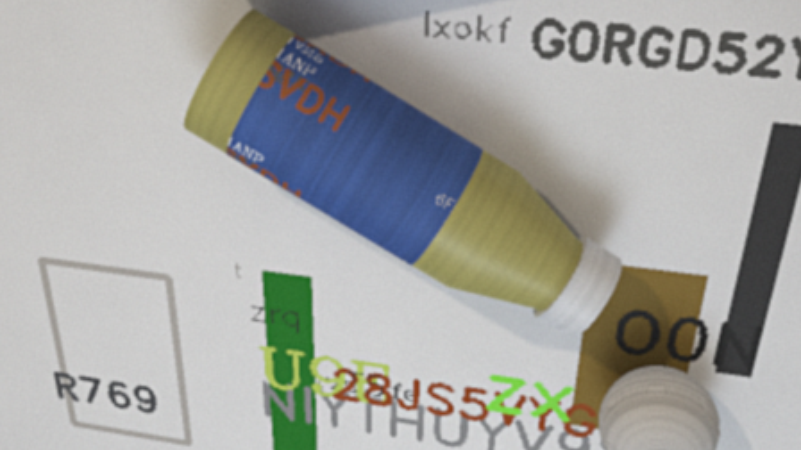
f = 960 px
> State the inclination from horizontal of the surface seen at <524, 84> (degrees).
0°
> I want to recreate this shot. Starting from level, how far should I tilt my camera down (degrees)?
59°
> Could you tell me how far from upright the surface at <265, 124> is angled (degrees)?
80°
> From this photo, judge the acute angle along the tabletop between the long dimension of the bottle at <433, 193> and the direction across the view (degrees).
29°
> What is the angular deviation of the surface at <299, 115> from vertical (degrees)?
60°
